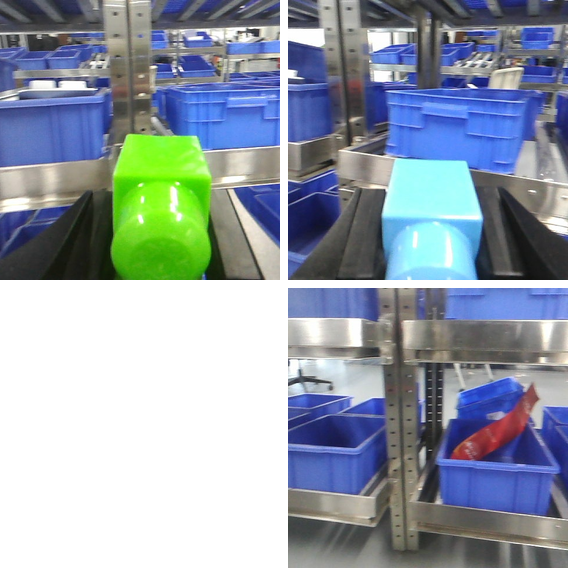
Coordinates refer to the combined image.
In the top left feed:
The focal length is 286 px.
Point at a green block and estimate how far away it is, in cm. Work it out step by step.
Location: (162, 166)
Endpoints: (112, 207), (209, 207)
Span in pixels = 209 − 112 = 97 px
True span ≈ 3.1 cm
Distance = focal length × true span / span in pixels = 286 × 3.1 / 97 = 9.1 cm
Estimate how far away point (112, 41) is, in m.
0.696
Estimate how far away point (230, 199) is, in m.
0.103
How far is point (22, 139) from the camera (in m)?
0.662
